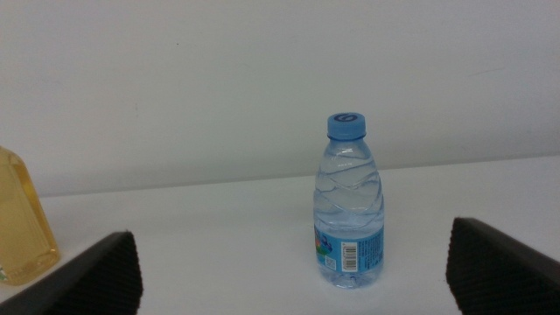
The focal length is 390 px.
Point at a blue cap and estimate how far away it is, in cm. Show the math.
Position in the image: (345, 122)
Opposite edges: (327, 126), (365, 126)
Size in pixels = 365 - 327 = 38 px
Physical size ≈ 3.0 cm
Distance from the camera = focal length · physical size / size in pixels = 390 · 3.0 / 38 = 30.8 cm
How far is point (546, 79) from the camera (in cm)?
59.3
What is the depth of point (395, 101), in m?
0.608
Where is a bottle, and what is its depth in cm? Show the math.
Position in the image: (348, 208)
Opposite edges: (348, 113), (348, 288)
Size in pixels = 288 - 113 = 175 px
Physical size ≈ 16.2 cm
Distance from the camera = focal length · physical size / size in pixels = 390 · 16.2 / 175 = 36.1 cm
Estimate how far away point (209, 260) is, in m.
0.436
